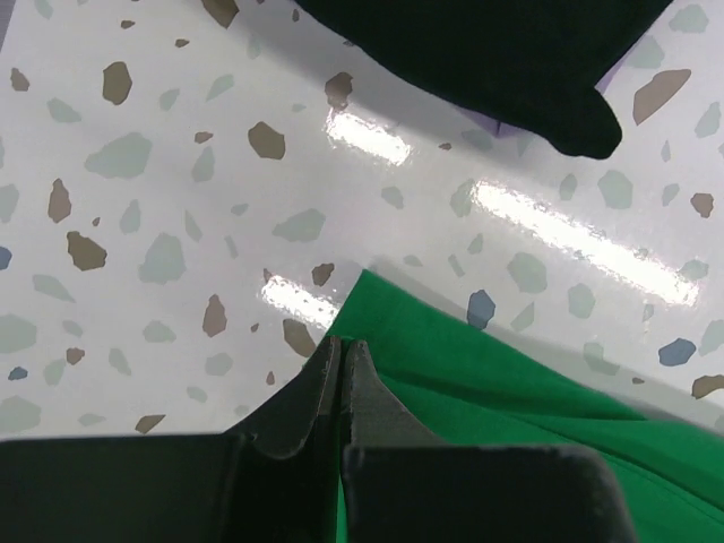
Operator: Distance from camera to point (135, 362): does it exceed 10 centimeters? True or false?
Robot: True.
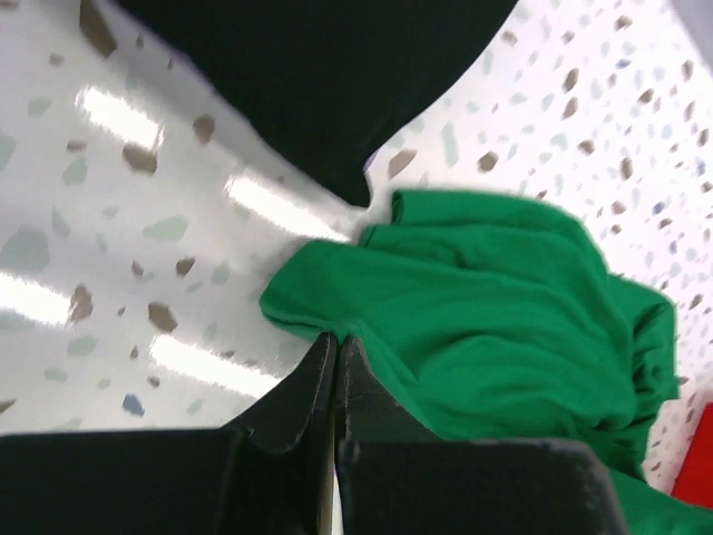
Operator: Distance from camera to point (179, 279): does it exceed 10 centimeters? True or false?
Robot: True.
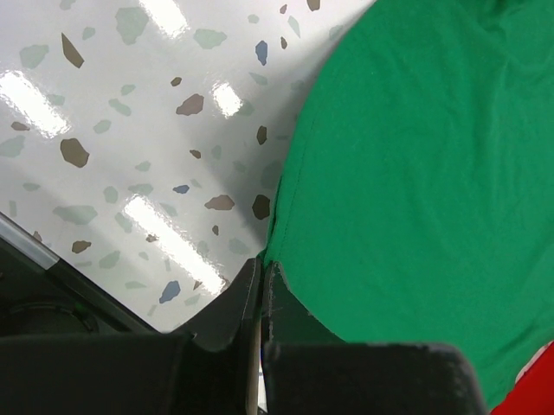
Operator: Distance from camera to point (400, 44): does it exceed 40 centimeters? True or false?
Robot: False.
